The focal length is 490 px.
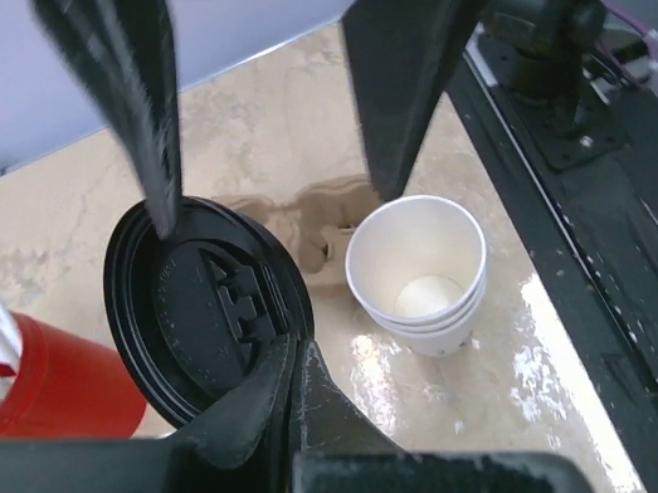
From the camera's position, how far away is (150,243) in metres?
0.180

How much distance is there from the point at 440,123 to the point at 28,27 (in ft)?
1.727

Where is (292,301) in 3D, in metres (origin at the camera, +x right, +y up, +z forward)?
(-0.012, -0.018, 0.158)

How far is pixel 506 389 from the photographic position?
39.0 cm

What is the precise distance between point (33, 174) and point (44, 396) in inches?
17.88

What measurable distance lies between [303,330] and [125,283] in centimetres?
7.4

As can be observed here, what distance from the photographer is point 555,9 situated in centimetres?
37.4

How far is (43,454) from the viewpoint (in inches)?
1.26

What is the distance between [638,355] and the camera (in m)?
0.372

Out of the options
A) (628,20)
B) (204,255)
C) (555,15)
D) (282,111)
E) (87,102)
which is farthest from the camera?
(87,102)

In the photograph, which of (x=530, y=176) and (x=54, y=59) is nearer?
(x=530, y=176)

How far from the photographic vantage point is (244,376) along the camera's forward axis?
174 millimetres

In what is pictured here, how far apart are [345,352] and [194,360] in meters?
0.274

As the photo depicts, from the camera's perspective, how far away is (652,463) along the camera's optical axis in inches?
13.34

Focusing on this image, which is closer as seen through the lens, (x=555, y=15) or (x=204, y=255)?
(x=204, y=255)

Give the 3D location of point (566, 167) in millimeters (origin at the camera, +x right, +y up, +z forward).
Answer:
(218, 72, 453)

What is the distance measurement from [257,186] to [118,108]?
442 millimetres

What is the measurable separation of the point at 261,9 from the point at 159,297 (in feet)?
1.940

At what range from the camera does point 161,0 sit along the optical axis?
113 mm

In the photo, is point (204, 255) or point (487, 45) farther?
point (487, 45)

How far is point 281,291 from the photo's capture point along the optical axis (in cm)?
15.9

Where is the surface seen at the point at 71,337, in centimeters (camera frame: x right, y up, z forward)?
(-23.1, -8.2, 43.0)

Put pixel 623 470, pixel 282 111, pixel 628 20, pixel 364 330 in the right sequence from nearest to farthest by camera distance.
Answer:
pixel 623 470
pixel 364 330
pixel 628 20
pixel 282 111
